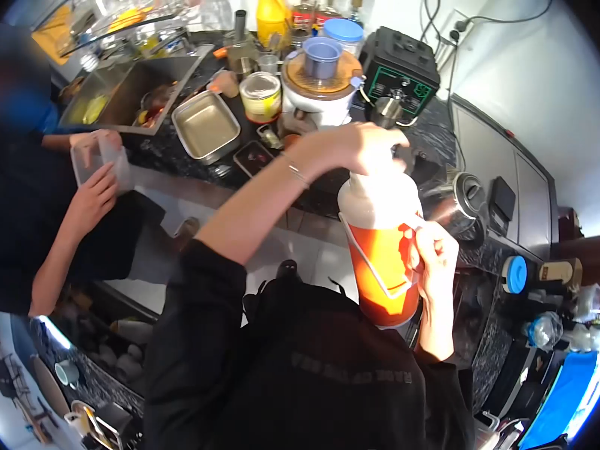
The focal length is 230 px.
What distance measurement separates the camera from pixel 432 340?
0.285 meters

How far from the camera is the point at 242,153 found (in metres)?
0.564

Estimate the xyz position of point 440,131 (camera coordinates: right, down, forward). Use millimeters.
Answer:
(483, -319, 635)

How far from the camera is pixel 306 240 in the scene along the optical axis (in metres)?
1.410

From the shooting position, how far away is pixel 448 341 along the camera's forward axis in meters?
0.279

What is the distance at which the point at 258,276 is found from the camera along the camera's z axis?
133.4 centimetres

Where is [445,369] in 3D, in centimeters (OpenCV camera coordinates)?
(23.8, 22.6, 25.8)

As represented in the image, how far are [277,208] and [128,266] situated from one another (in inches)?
24.11

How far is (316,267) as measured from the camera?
1.409 metres

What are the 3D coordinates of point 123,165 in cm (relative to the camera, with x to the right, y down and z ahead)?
(-45.6, -15.9, 45.3)

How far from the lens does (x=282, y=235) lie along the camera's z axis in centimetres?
143.2

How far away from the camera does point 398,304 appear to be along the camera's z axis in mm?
398

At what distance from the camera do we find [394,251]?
321mm
